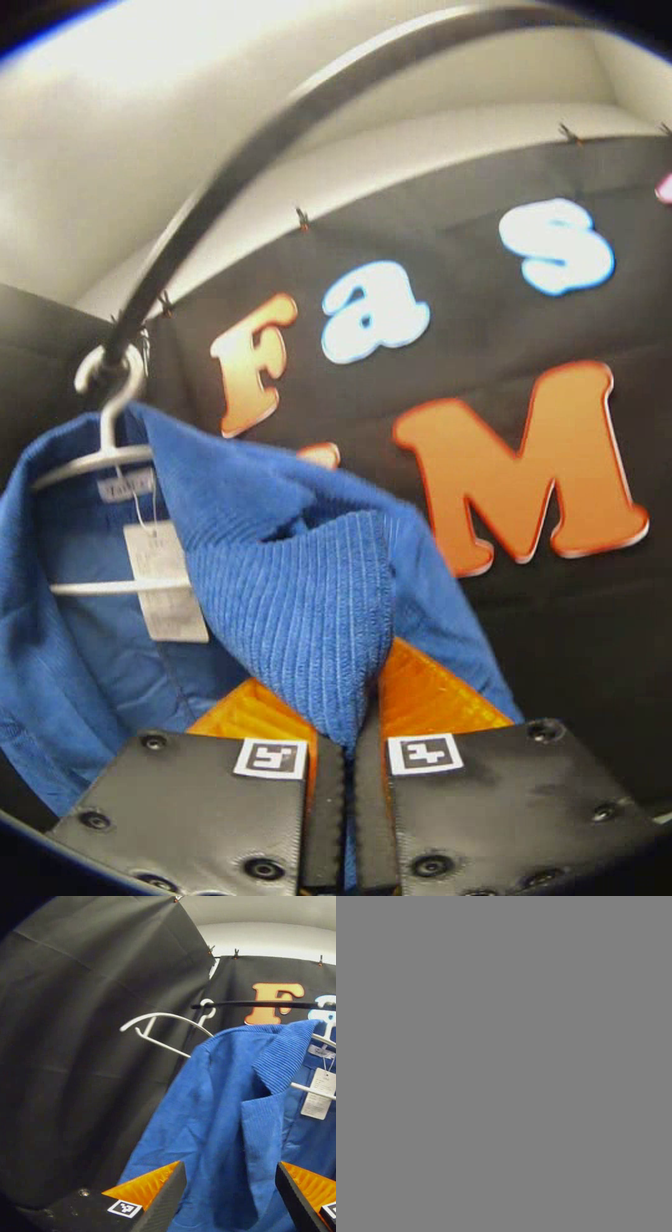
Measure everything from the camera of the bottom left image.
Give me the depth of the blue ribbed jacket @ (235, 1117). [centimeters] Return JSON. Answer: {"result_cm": 21}
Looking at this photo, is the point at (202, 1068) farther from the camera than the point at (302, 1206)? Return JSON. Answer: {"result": true}
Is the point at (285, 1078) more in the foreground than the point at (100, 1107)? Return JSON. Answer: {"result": true}
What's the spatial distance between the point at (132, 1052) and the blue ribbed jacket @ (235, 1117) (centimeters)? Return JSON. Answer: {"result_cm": 63}
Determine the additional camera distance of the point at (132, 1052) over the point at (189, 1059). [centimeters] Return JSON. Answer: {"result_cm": 53}
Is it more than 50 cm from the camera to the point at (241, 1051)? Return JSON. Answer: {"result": false}
